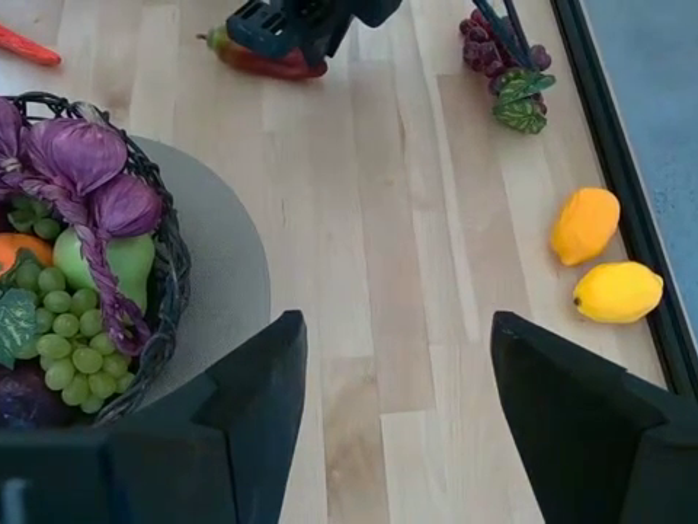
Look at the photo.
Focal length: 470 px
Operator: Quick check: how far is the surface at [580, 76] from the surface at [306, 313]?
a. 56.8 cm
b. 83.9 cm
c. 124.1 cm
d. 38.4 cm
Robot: d
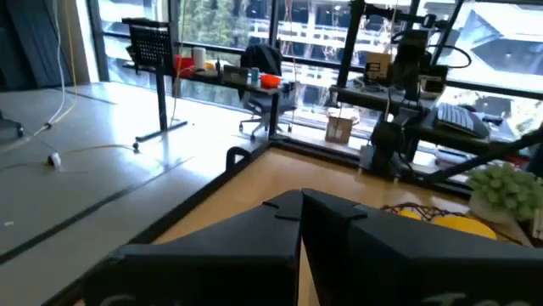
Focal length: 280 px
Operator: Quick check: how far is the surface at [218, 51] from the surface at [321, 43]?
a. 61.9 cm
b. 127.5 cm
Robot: b
